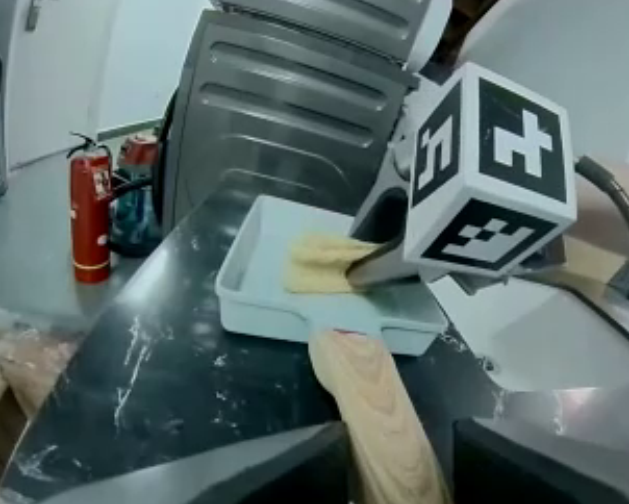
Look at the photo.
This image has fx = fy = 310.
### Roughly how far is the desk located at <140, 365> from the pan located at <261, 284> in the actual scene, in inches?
4.7 inches.

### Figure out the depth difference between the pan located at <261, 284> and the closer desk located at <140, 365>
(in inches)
4.0 inches.

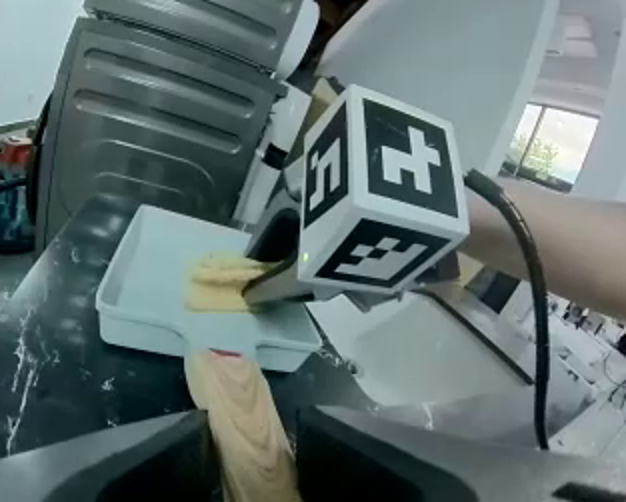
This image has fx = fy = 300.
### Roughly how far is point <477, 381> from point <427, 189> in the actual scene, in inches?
15.9 inches.

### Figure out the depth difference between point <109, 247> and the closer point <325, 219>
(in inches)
4.9 inches.

